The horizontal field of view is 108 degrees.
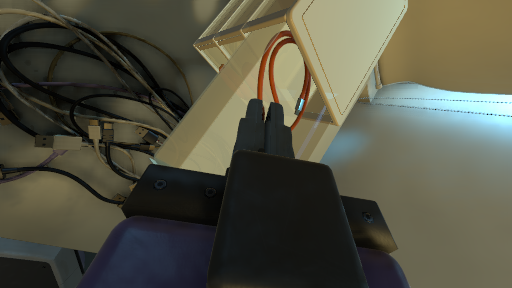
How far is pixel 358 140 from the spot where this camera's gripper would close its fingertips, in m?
0.694

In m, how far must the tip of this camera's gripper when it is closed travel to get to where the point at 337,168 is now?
0.642

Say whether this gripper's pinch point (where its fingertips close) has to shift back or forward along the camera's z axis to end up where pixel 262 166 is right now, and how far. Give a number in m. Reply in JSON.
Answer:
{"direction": "back", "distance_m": 0.103}

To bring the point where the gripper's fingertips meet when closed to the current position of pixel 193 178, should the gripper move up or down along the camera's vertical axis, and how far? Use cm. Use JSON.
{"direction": "down", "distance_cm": 3.7}

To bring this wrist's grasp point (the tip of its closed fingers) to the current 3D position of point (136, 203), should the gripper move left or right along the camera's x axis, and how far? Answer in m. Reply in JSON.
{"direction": "left", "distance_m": 0.044}

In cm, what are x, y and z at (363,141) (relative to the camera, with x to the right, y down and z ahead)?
(40.8, -0.9, 71.7)

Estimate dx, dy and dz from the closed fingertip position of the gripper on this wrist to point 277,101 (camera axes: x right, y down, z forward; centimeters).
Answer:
(2.1, -2.8, 7.5)

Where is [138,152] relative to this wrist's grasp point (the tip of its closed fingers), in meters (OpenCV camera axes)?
(-0.173, 0.036, 0.112)

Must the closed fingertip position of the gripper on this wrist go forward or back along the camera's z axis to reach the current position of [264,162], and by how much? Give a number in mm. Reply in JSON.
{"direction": "back", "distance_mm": 102}

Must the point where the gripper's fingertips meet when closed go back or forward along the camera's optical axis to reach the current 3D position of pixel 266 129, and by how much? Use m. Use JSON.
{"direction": "back", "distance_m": 0.035}

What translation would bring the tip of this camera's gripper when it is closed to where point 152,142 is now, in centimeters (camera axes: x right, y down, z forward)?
(-15.3, 2.2, 11.3)

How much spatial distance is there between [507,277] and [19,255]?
126.5 cm

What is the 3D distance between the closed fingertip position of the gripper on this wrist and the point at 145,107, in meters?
0.190

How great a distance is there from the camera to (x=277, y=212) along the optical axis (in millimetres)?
43

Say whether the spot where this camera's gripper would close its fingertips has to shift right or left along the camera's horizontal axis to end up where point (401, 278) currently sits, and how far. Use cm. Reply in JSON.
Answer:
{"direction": "right", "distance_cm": 3.9}

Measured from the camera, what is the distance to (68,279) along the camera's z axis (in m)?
0.696

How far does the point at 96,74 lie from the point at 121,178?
136mm

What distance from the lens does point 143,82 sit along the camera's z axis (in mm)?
238

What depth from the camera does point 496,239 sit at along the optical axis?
423mm

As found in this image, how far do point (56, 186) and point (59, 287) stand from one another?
789mm
